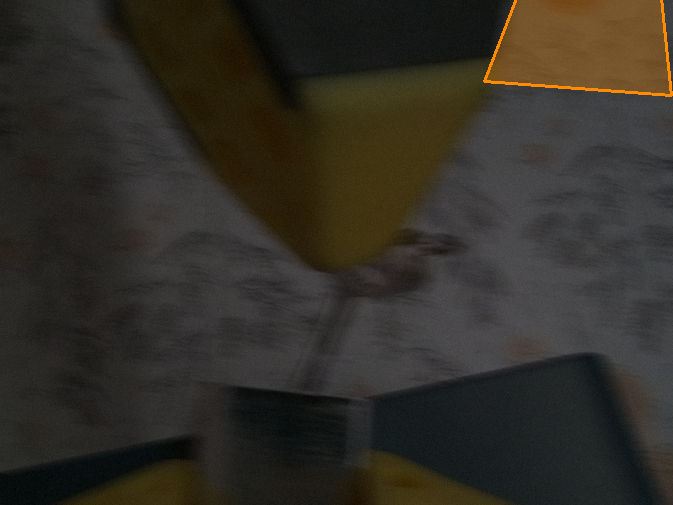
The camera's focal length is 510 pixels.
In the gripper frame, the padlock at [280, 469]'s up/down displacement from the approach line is one centimetre up.
